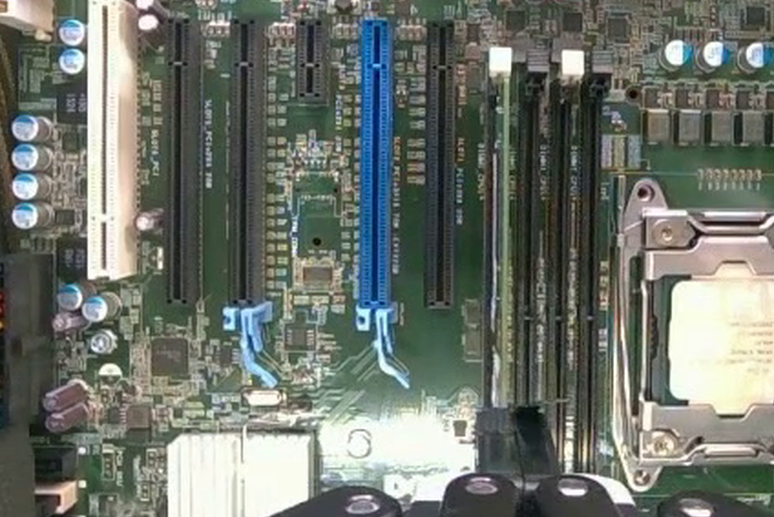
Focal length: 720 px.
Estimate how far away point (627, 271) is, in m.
0.236
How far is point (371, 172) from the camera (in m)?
0.227
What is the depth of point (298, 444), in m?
0.228
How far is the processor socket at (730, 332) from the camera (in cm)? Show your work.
True span ≈ 8.3 cm
Endpoints: (730, 211), (730, 463)
Span in the image = 463 - 211 = 252 px
Depth = focal length * true span / span in the image = 720 * 8.3 / 252 = 23.7 cm
